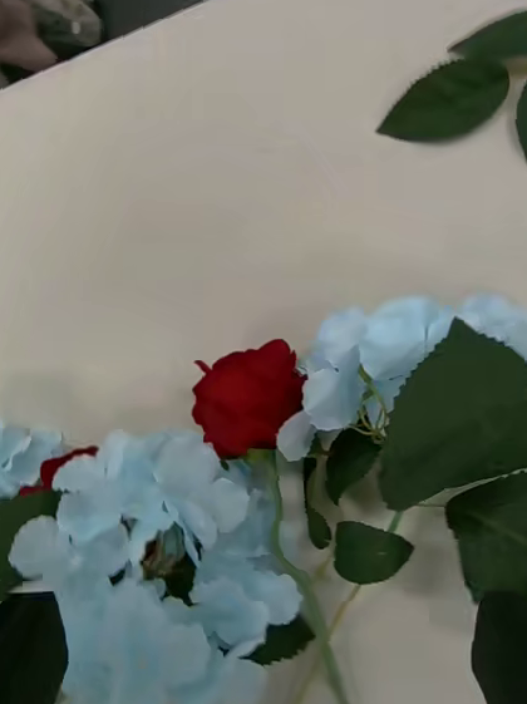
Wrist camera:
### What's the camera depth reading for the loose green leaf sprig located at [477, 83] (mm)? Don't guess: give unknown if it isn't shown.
About 294 mm

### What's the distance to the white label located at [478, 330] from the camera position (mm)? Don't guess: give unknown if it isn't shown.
unknown

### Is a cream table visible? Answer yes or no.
Yes

